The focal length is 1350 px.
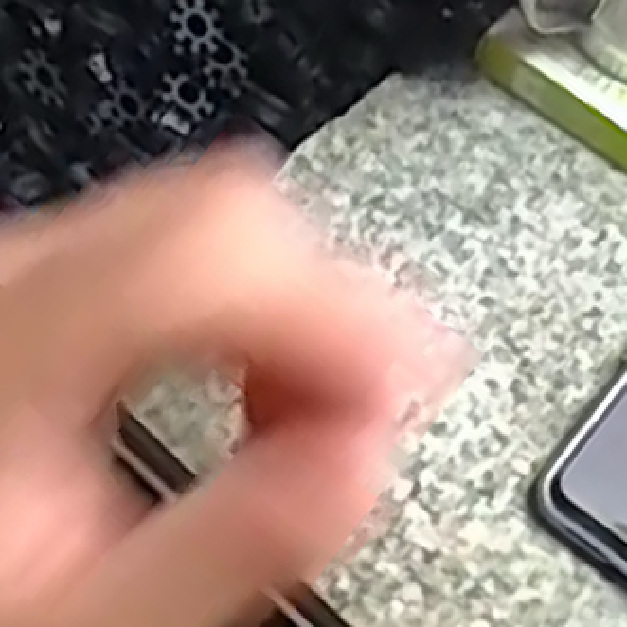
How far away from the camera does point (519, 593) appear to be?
1.239ft

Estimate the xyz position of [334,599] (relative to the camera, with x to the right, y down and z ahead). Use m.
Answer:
(0.006, 0.080, 0.377)

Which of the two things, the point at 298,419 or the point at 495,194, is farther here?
the point at 495,194

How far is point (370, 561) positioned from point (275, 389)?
0.671 ft

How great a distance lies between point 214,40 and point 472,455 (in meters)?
0.164

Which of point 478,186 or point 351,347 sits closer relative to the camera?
point 351,347

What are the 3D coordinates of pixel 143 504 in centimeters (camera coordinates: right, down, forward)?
(-2.3, 2.6, 18.7)

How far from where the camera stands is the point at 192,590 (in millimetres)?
191

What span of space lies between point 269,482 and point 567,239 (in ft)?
0.877

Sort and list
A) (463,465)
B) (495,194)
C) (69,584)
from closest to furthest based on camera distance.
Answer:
(69,584) < (463,465) < (495,194)

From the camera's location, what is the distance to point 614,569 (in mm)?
375

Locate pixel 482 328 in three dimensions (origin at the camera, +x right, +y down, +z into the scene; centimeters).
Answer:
(5.3, 0.5, 42.2)

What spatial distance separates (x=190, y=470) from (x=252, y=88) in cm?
29.5

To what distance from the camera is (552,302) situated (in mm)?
427

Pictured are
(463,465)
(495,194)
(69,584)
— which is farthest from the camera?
(495,194)

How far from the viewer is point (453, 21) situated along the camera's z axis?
467mm

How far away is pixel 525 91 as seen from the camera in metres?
0.459

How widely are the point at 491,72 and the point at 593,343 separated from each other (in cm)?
10.4

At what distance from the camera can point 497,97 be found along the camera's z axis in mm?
468

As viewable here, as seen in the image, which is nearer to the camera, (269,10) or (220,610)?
(220,610)

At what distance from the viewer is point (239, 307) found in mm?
184

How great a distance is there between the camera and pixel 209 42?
455 mm

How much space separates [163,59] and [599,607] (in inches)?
8.86
